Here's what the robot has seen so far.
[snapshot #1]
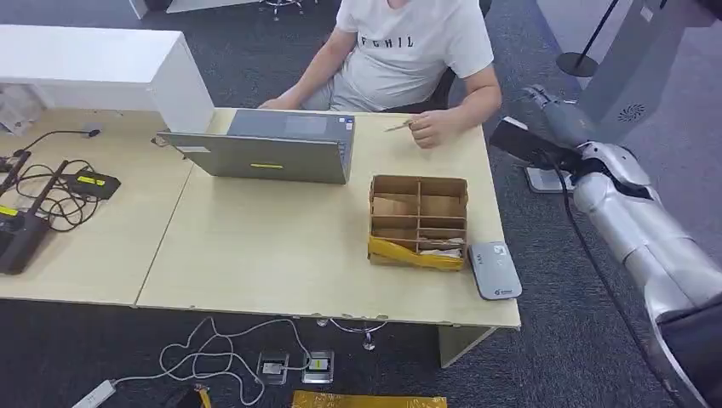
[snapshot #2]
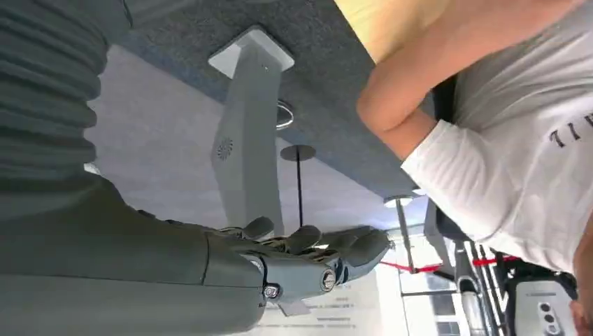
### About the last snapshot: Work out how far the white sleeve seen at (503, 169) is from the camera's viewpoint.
approx. 51.3 centimetres

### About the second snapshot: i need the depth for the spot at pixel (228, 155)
approx. 116.9 centimetres

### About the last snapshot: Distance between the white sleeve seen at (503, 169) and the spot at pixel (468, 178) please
approx. 6.1 centimetres

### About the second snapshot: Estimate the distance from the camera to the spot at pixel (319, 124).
approx. 205.9 centimetres

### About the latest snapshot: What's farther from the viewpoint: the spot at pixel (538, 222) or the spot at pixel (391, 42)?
the spot at pixel (538, 222)

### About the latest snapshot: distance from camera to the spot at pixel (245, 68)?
approx. 126.8 centimetres

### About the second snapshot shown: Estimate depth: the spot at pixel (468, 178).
approx. 51.7 centimetres

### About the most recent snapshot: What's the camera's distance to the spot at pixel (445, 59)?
approx. 37.4 centimetres

